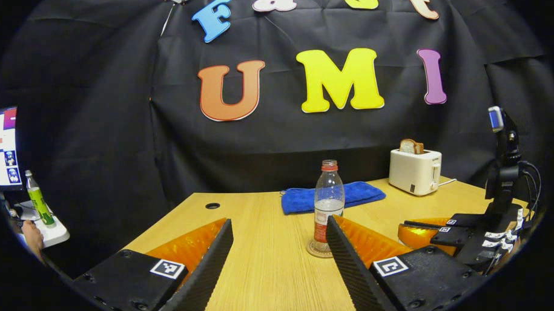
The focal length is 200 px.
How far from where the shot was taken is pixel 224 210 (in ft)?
1.928

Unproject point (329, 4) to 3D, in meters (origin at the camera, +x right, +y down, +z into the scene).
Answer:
(0.241, -0.797, 0.617)

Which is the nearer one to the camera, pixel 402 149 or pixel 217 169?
pixel 402 149

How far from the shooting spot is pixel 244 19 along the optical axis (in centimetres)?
69.2

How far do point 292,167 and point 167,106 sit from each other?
621 mm

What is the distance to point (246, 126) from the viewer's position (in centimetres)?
73.5

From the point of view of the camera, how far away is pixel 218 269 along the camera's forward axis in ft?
0.338

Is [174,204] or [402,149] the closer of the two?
[402,149]

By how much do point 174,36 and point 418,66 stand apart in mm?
1209

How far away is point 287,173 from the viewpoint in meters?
0.741

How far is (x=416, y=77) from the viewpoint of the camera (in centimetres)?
61.0

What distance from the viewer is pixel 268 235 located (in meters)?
0.434

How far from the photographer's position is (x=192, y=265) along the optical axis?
0.267 ft

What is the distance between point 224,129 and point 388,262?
74.9cm

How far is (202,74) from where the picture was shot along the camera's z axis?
2.437 ft

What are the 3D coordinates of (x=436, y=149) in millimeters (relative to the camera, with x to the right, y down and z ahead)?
(705, -11, 647)

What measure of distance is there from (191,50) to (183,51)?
0.043m

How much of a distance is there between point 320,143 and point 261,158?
0.231m

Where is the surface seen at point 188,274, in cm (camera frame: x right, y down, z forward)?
(-4.4, 6.9, 7.2)

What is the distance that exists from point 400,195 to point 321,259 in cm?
41.1
